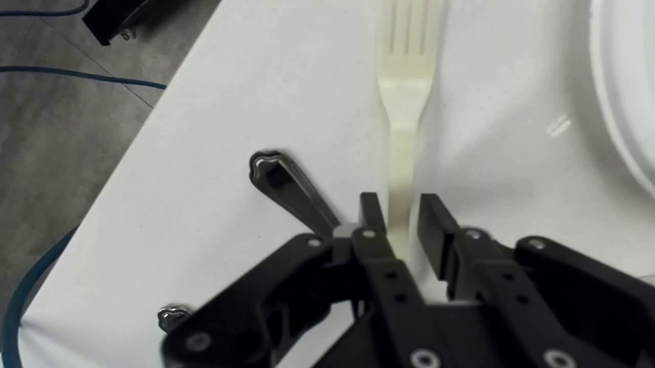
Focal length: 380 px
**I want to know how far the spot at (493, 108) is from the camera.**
16.5 centimetres

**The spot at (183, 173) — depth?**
19.7 centimetres

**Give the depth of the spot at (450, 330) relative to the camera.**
8.8 centimetres

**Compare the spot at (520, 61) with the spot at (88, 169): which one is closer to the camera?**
the spot at (520, 61)

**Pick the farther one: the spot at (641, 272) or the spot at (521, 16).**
the spot at (641, 272)

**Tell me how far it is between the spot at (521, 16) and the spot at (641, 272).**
14.0 centimetres

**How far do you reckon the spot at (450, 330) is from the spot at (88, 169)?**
142.3 centimetres

